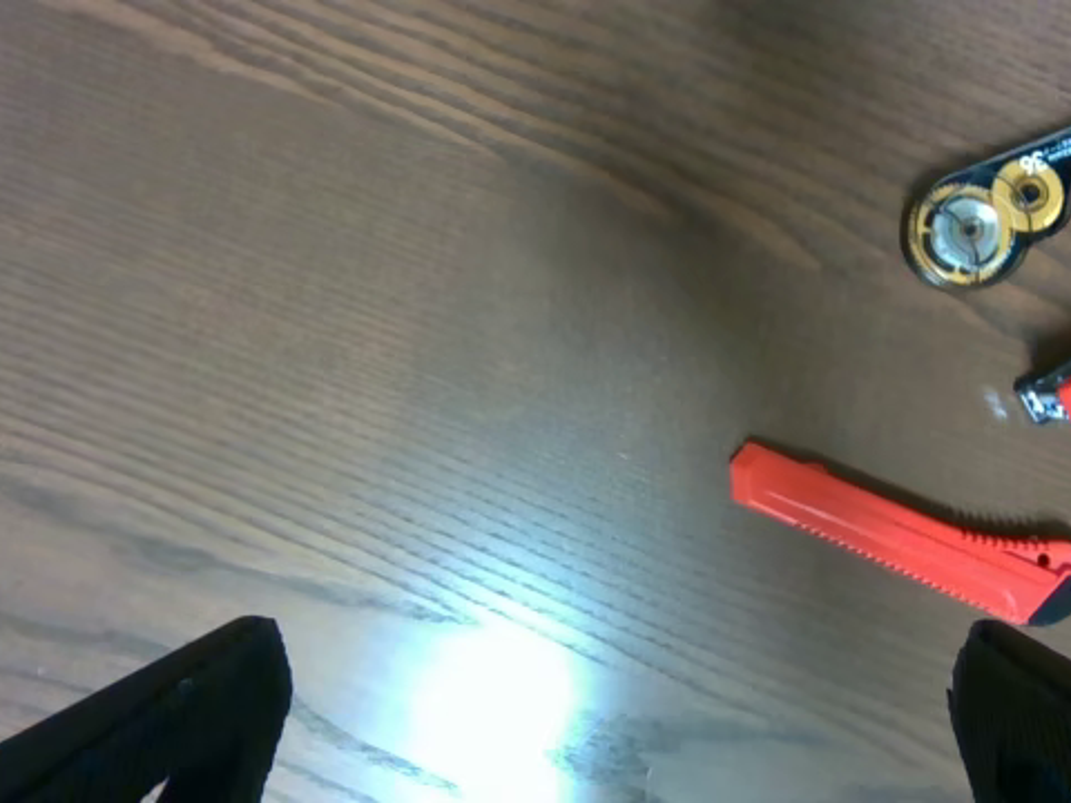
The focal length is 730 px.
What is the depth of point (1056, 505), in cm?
29.7
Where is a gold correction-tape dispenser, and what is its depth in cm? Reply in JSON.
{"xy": [998, 204], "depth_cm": 28.3}
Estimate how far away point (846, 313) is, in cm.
29.6
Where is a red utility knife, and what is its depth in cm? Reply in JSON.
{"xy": [1023, 578], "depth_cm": 28.2}
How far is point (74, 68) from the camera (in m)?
0.293
